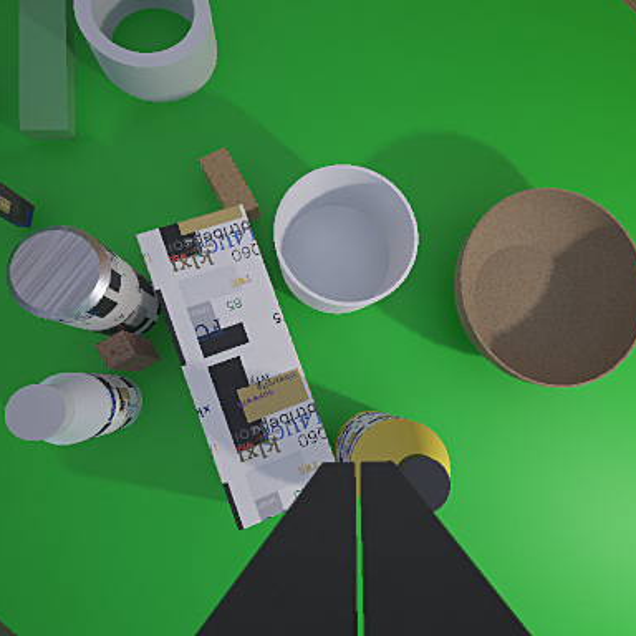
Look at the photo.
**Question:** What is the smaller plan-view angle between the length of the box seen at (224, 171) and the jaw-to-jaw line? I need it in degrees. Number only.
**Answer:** 61

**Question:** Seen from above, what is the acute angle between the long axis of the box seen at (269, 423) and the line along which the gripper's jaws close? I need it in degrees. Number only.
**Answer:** 70

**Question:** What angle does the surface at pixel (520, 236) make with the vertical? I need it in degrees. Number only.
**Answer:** 55

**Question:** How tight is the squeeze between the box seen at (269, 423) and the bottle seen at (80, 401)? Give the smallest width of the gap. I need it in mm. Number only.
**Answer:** 46

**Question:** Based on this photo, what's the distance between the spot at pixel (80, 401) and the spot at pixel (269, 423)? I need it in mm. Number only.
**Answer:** 115

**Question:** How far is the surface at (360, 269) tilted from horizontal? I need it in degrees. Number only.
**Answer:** 0

